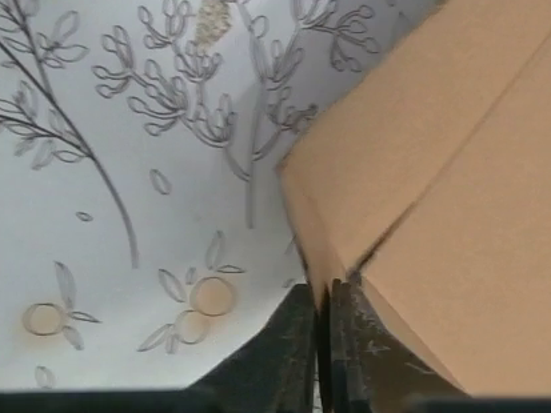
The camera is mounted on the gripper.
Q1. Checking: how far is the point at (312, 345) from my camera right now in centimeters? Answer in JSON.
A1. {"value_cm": 10.0}

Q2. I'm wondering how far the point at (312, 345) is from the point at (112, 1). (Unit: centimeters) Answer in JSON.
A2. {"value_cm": 9.0}

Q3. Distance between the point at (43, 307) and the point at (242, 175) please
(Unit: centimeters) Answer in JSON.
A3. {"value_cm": 5.8}

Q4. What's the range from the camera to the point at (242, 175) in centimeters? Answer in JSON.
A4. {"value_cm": 15.8}

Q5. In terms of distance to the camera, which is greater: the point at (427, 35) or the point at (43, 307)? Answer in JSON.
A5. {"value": "point at (427, 35)"}

